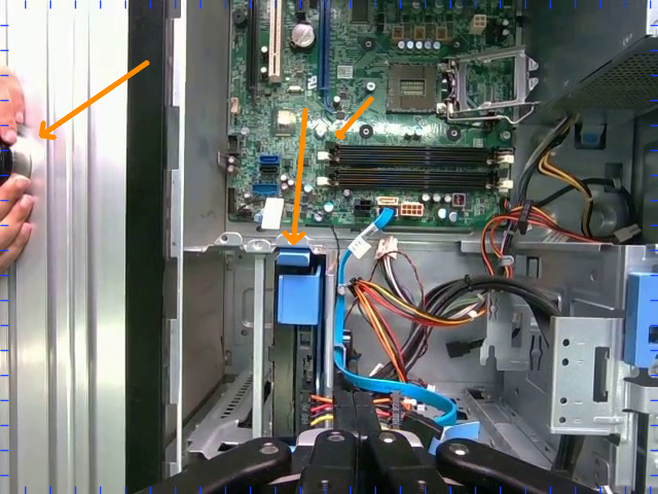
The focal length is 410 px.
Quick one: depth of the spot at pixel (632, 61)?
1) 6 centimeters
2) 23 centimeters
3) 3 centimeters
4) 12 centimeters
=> 2
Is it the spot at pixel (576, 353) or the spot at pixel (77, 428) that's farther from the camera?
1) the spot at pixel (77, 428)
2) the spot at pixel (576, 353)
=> 1
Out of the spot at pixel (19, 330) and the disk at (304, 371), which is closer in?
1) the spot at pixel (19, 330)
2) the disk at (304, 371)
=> 2
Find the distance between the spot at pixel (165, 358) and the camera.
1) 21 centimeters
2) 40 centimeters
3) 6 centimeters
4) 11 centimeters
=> 1
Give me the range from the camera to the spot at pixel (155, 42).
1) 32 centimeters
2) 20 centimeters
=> 2
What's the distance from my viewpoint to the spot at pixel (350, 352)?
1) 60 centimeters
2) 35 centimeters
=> 2
